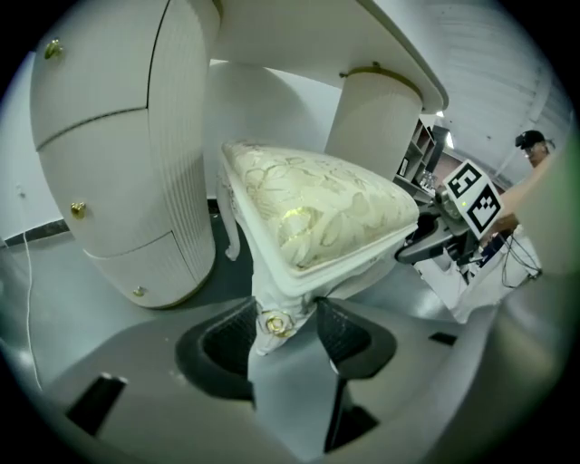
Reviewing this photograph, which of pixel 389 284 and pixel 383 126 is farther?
pixel 389 284

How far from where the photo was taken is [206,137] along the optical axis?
1.544 ft

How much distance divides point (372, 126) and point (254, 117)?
490mm

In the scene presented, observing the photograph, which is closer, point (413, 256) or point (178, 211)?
point (413, 256)

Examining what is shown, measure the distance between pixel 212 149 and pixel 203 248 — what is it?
17.78 inches

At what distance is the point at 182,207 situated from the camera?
266 millimetres

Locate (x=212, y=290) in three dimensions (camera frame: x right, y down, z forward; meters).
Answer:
(-0.269, 0.203, 0.413)

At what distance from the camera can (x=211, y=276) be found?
44.9 centimetres

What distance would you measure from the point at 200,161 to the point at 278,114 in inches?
19.02

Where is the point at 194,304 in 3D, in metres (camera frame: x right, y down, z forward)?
(-0.314, 0.237, 0.361)

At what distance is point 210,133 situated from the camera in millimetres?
469

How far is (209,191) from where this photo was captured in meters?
0.631

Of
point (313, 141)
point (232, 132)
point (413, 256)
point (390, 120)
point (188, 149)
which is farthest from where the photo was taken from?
point (313, 141)

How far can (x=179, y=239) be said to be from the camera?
285 millimetres

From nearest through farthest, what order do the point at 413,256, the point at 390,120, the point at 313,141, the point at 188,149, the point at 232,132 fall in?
the point at 413,256 → the point at 188,149 → the point at 390,120 → the point at 232,132 → the point at 313,141

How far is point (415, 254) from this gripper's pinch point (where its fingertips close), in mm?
188

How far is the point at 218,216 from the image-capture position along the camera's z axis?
72.7 cm

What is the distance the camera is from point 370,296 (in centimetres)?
48.0

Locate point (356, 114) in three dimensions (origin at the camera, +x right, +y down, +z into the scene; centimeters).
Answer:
(20.3, -36.1, 32.1)

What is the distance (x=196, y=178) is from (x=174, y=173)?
80 mm

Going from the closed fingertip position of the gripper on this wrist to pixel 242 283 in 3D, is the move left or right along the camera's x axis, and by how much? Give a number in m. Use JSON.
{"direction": "left", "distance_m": 0.180}

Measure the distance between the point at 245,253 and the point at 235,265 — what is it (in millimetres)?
68

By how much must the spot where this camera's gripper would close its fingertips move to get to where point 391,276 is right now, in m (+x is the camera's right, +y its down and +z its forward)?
(0.483, 0.168, 0.454)

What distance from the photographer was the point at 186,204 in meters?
0.276

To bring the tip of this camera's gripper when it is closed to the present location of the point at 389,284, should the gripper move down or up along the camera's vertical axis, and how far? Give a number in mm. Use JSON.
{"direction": "down", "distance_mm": 192}

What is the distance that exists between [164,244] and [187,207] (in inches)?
4.03

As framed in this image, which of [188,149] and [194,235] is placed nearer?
[188,149]
